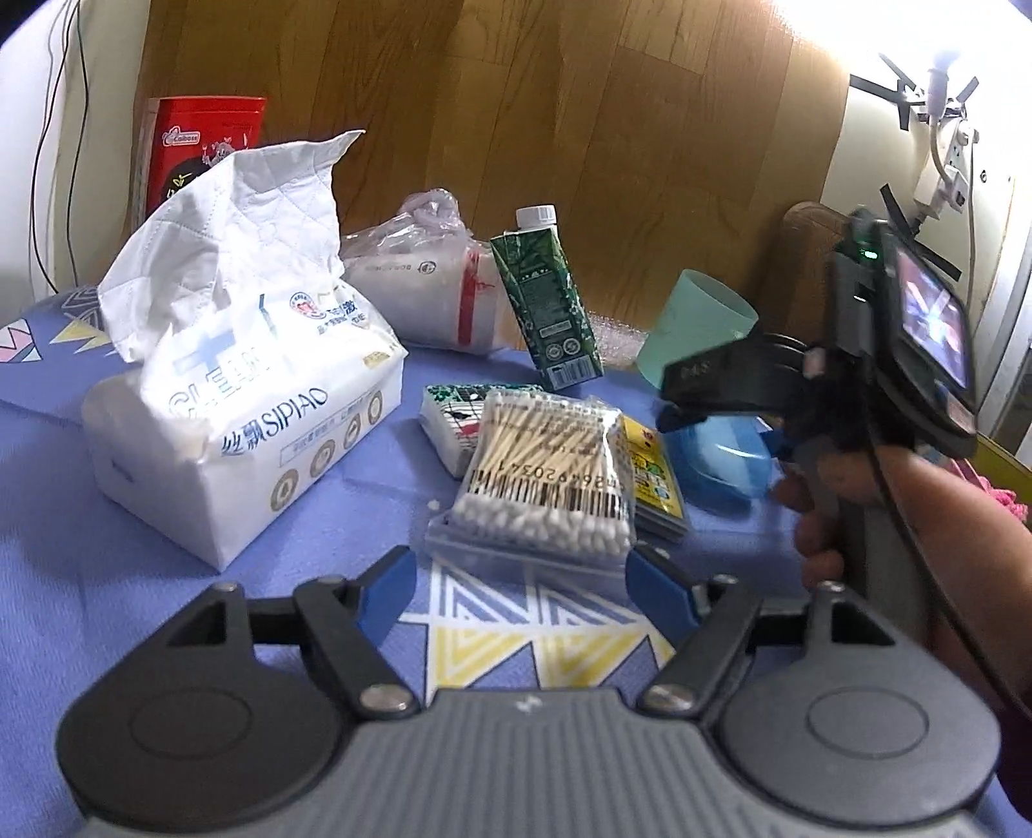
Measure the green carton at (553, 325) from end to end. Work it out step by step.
Real size ~ 11.5 cm
Opposite edges: (520, 231), (575, 384)
Apparent size = sqrt((575 - 520)**2 + (384 - 231)**2) = 163 px
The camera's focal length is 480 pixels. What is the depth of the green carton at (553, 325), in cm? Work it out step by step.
Depth = focal length * real size / apparent size = 480 * 11.5 / 163 = 33.9 cm
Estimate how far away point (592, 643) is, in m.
0.16
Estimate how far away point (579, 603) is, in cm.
17.4
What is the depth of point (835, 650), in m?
0.06
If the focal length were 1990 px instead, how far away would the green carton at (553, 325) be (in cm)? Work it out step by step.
Depth = focal length * real size / apparent size = 1990 * 11.5 / 163 = 140.4 cm
